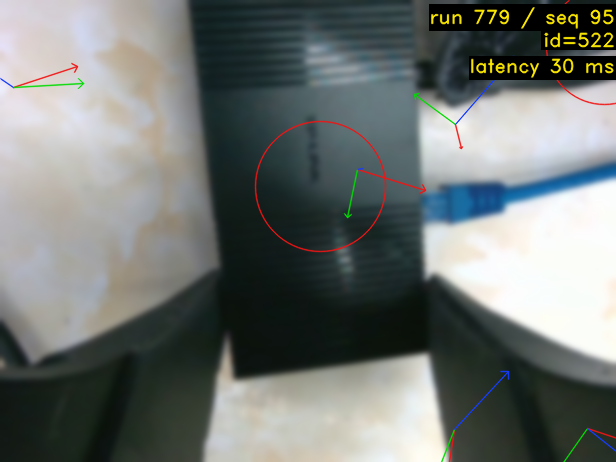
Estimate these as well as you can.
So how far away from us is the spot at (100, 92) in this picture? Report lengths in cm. 14.1 cm.
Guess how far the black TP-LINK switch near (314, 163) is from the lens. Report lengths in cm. 12.4 cm.
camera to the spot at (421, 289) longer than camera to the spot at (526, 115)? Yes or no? No.
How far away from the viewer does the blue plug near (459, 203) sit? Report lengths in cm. 14.0 cm.
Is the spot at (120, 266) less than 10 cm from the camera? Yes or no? No.
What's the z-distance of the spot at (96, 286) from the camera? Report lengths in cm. 15.0 cm.
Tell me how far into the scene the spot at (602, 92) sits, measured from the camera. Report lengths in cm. 15.8 cm.
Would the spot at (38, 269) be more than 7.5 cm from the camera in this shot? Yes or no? Yes.
